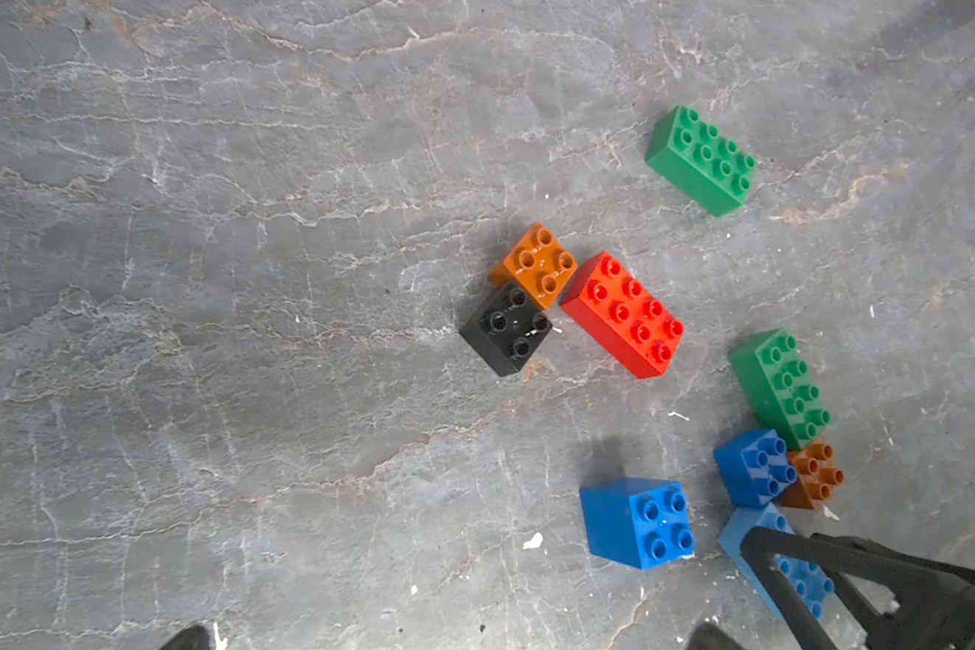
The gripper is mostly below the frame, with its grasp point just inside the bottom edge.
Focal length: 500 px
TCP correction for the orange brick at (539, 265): 5 cm to the right; 2 cm up
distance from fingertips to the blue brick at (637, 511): 16 cm
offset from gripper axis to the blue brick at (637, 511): 9 cm to the right; 7 cm down
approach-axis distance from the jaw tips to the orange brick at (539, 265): 18 cm
